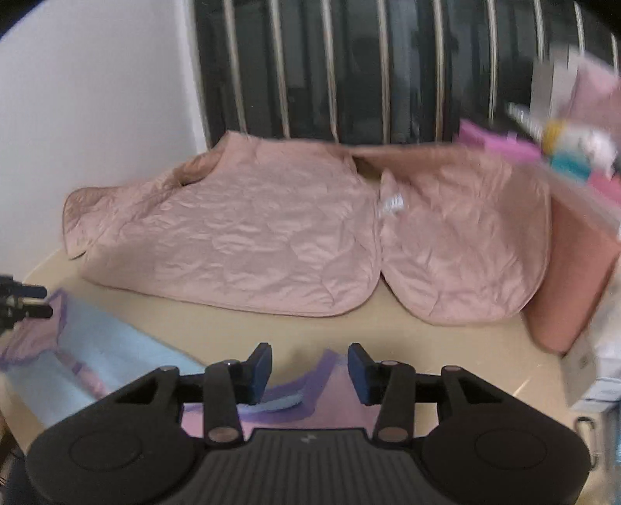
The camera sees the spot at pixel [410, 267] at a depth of 280 mm.
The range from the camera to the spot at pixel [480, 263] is 274 mm.
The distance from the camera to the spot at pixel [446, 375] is 82 mm.
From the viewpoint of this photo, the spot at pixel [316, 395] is 181 mm away.
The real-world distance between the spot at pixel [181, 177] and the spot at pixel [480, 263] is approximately 638 mm.
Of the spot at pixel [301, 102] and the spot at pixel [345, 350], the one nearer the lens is the spot at pixel [345, 350].
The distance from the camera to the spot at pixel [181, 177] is 608 mm.
